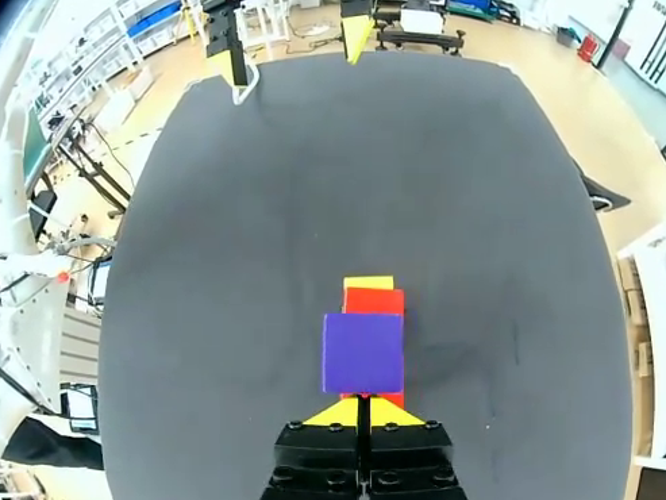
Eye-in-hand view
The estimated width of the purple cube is 1.4 inches.
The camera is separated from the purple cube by 4.7 inches.
